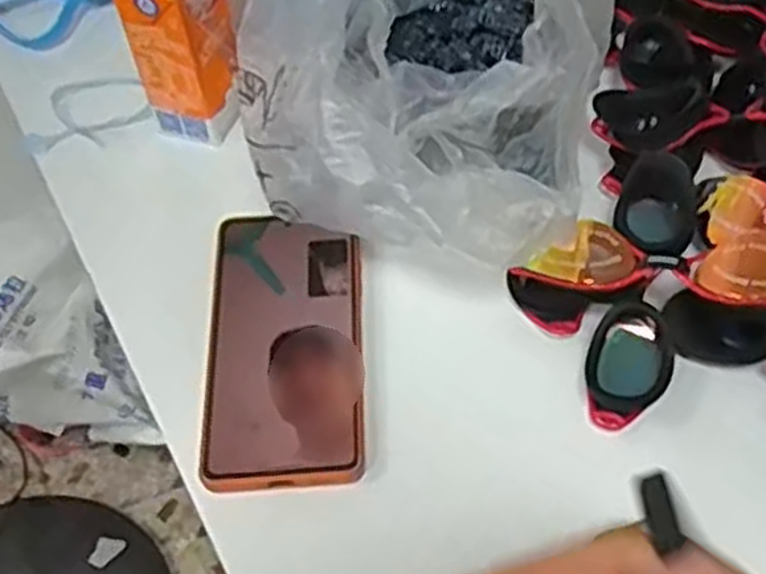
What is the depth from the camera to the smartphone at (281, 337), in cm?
48.3
